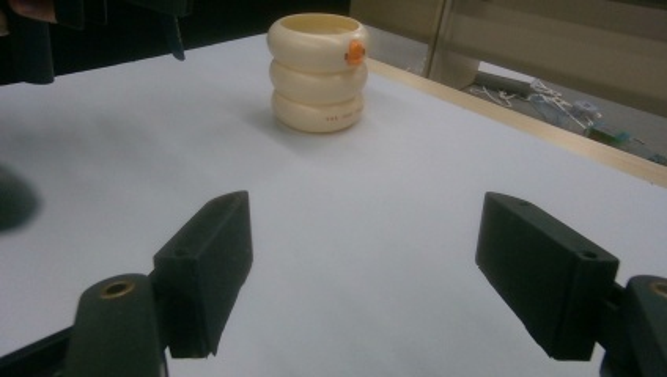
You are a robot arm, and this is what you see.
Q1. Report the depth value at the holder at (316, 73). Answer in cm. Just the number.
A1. 32.2

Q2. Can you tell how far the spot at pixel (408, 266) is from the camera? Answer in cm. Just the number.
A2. 23.8

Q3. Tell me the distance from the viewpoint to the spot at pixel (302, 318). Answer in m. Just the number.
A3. 0.205

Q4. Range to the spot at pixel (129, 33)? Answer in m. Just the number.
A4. 0.538

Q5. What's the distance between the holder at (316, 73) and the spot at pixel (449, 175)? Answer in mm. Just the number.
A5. 157

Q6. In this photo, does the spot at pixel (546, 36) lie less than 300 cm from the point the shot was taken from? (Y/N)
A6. Y

